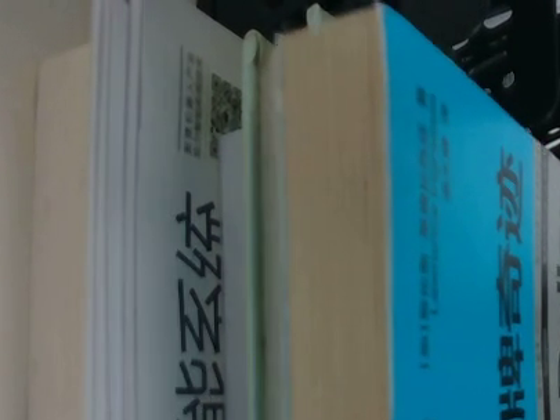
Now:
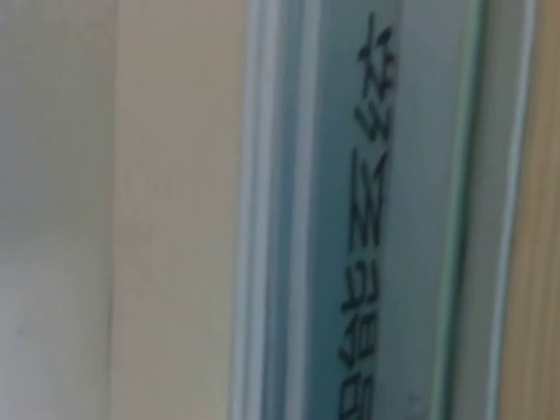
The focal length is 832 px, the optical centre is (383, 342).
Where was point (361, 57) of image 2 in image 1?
[181, 219]
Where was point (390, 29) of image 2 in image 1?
[212, 204]
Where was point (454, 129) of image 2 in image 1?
[254, 260]
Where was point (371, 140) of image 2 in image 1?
[200, 276]
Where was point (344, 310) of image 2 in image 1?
[180, 393]
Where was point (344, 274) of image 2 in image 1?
[178, 366]
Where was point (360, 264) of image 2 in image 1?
[197, 362]
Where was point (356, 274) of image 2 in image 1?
[192, 369]
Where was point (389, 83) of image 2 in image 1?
[215, 239]
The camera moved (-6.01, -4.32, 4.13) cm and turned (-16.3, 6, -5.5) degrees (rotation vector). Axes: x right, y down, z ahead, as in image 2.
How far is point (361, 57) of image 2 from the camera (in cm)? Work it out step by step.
Same point in image 1: (181, 219)
Lens distortion: small
Without the rotation = (181, 219) rotated by (16.3, -6, 5.5) degrees = (88, -76)
Parallax in x = 88 - 361 = -273 px
Pixels from centre = 88 - 383 = -295 px
Depth = (focal length · move right - pixels from centre · move ahead) / parallax = (832 · (-6.01) - (-295) · 4.13) / (-273) = (-5000.32 - (-1218.35)) / (-273) = -3781.97 / (-273) = 13.9 cm
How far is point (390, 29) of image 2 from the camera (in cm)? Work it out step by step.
Same point in image 1: (212, 204)
Lens distortion: small
Without the rotation = (212, 204) rotated by (16.3, -6, 5.5) degrees = (125, -90)
Parallax in x = 125 - 390 = -265 px
Pixels from centre = 125 - 383 = -258 px
Depth = (focal length · move right - pixels from centre · move ahead) / parallax = (832 · (-6.01) - (-258) · 4.13) / (-265) = (-5000.32 - (-1065.54)) / (-265) = -3934.78 / (-265) = 14.8 cm
